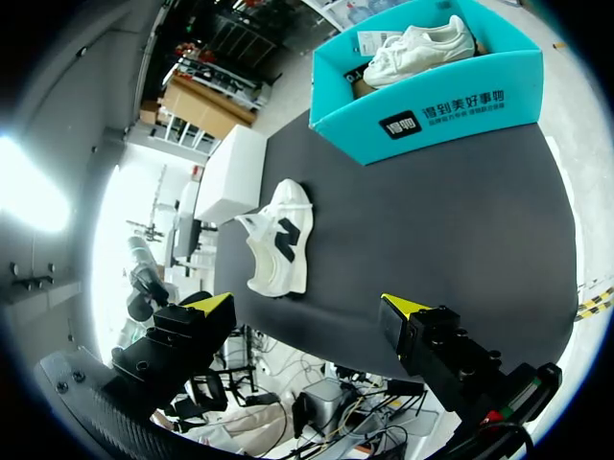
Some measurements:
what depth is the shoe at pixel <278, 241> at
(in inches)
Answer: about 17.1 inches
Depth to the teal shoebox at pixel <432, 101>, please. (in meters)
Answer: about 0.198 meters
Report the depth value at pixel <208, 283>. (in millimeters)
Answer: about 3182 millimeters
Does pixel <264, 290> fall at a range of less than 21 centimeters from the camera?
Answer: nope
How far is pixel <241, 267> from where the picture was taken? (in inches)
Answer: about 27.5 inches
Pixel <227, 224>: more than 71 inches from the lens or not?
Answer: nope
